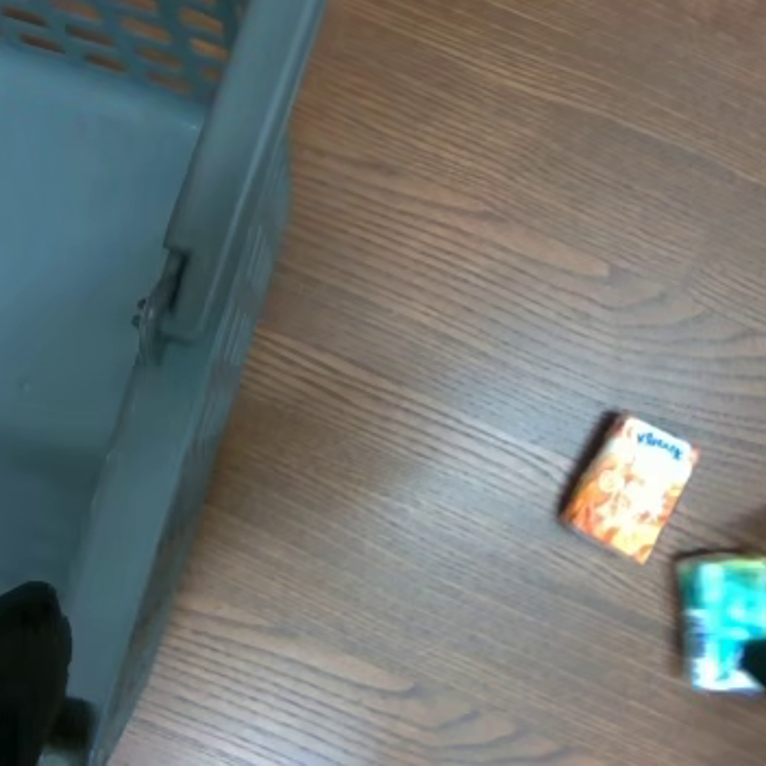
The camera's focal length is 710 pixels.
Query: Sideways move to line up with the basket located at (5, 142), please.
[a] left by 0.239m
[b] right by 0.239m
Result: a
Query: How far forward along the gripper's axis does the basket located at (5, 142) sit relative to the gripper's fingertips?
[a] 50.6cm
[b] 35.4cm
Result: b
